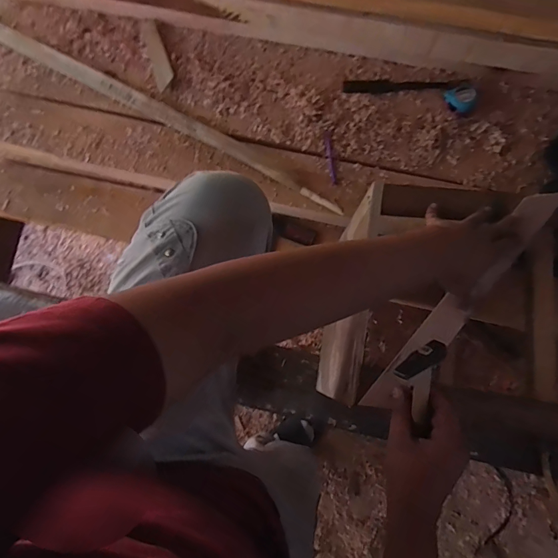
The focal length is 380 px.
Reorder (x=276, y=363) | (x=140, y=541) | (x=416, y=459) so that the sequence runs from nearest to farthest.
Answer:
(x=140, y=541) < (x=416, y=459) < (x=276, y=363)

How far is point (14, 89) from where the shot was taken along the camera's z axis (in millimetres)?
922

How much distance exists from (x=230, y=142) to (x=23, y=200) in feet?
1.724

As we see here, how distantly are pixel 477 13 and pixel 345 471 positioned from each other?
1.290m

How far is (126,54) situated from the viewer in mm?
920

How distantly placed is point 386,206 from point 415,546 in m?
0.404

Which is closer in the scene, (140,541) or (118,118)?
(140,541)

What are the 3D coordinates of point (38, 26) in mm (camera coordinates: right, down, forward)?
(-605, -635, 961)

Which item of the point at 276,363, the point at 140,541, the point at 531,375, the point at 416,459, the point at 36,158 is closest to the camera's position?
the point at 140,541

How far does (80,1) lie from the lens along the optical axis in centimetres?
90.5

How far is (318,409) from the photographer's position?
796mm

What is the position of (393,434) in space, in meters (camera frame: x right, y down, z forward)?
(0.132, 0.179, 0.439)

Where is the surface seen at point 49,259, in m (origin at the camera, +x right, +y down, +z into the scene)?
(-0.896, -0.077, 1.489)

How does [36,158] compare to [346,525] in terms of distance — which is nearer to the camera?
[36,158]

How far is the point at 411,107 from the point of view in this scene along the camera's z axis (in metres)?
0.848

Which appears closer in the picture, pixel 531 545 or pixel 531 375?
pixel 531 375

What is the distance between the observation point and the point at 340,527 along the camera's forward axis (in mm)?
1237

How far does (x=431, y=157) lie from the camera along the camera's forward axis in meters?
0.831

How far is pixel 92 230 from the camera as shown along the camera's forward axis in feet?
2.979

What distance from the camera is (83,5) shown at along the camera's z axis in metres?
0.917

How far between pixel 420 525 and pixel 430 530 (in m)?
0.010

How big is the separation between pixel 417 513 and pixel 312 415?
408mm

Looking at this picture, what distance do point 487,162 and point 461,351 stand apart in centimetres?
56.9
